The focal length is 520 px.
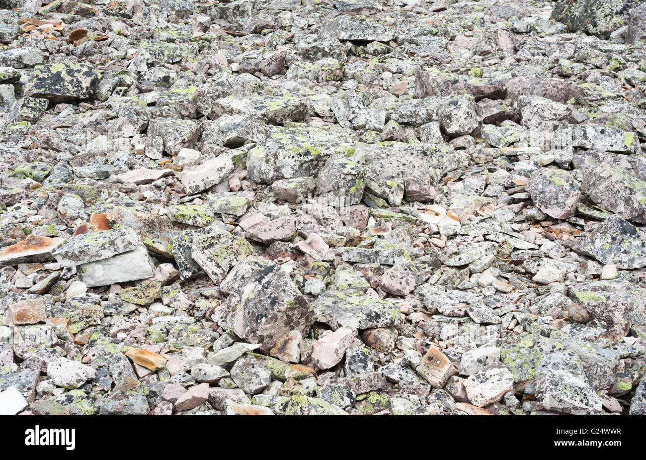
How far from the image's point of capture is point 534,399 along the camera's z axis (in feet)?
10.0

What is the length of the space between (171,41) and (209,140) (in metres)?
3.77

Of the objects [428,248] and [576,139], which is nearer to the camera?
[428,248]

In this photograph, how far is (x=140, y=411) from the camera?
2.82m

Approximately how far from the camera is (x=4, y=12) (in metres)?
9.29

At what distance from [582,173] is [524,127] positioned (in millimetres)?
1123

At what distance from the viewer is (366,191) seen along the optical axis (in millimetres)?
5109

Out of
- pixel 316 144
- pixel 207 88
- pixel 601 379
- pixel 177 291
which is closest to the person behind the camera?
pixel 601 379

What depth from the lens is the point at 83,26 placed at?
29.0ft

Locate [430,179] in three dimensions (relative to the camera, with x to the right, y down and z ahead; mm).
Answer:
(1073, -508, 5234)

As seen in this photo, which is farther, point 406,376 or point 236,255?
point 236,255

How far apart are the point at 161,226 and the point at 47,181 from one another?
67.3 inches

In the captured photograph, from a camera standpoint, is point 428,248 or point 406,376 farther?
point 428,248

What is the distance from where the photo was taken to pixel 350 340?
3.28 m

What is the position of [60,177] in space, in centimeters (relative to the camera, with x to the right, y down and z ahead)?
(-269, -54, 535)

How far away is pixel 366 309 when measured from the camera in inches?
136

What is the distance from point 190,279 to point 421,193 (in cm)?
236

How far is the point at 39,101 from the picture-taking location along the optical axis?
681 cm

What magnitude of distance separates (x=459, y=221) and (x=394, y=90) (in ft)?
9.97

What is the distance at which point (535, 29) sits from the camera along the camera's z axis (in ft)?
29.8

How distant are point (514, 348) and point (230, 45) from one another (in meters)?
7.27

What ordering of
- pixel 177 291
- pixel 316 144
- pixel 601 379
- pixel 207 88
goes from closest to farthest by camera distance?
1. pixel 601 379
2. pixel 177 291
3. pixel 316 144
4. pixel 207 88

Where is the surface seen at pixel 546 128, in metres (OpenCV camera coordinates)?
(2.58, -1.17, 6.02)
